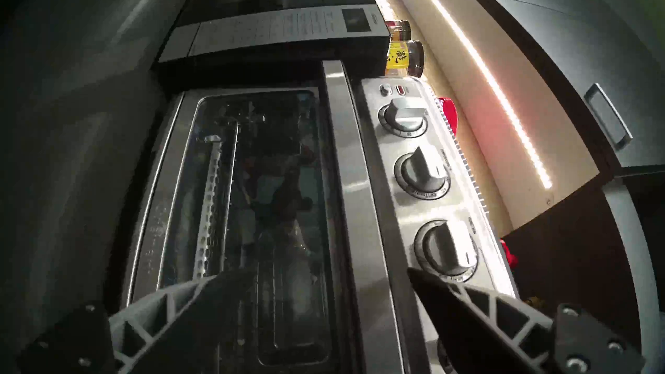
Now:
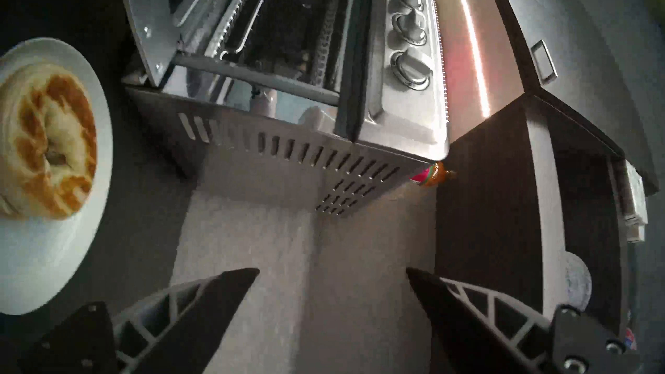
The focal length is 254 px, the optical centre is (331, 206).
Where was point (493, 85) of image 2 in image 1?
[547, 151]
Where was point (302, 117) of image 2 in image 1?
out of view
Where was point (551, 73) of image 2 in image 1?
[624, 135]
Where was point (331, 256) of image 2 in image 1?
out of view
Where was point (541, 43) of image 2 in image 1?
[595, 88]
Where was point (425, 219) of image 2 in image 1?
hidden
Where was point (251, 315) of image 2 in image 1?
out of view
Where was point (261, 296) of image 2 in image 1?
out of view
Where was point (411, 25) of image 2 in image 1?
[460, 265]
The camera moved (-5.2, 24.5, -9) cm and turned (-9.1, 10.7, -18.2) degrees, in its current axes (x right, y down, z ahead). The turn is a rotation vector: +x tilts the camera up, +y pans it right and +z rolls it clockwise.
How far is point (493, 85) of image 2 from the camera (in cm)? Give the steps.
In image 1: (547, 151)
Lens distortion: too large to triangulate
Depth ≈ 58.0 cm
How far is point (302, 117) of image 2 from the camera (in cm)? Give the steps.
In image 1: out of view, so can't triangulate
Depth ≈ 23.4 cm
